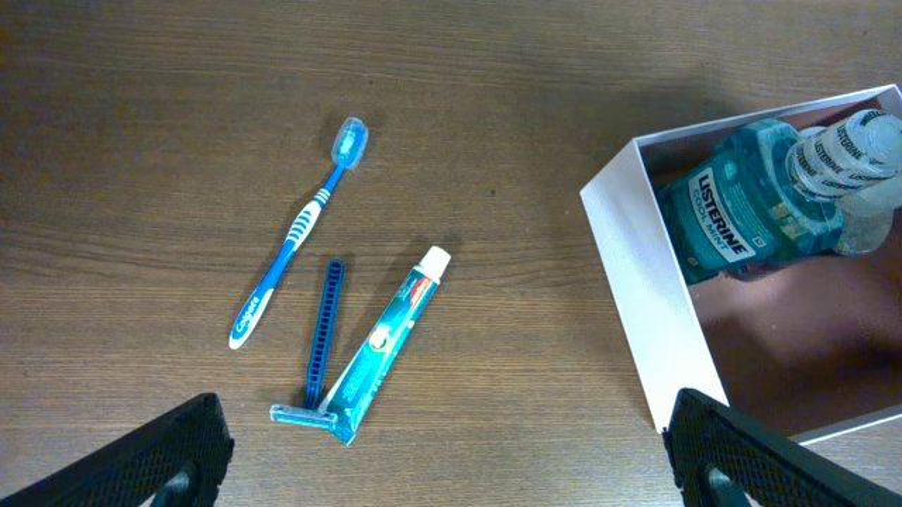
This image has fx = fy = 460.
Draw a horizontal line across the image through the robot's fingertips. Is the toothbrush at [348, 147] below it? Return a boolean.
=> False.
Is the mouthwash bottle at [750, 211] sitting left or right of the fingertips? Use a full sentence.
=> In the photo, the mouthwash bottle at [750, 211] is found to the right of the gripper.
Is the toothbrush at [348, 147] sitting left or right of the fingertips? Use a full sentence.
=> In the photo, the toothbrush at [348, 147] is found to the left of the gripper.
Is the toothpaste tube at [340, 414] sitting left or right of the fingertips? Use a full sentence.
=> In the photo, the toothpaste tube at [340, 414] is found to the left of the gripper.
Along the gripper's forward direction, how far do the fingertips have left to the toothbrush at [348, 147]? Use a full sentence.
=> Looking down the gripper's axis, the fingertips are behind the toothbrush at [348, 147] by 11 inches.
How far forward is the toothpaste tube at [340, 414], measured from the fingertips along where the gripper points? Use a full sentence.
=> The axial distance from the jaws to the toothpaste tube at [340, 414] is 6 inches.
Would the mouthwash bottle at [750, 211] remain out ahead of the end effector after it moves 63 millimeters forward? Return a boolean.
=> true
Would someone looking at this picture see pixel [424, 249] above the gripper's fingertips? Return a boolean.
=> True.
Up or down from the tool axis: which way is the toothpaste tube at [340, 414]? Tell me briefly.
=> Move the gripper down.
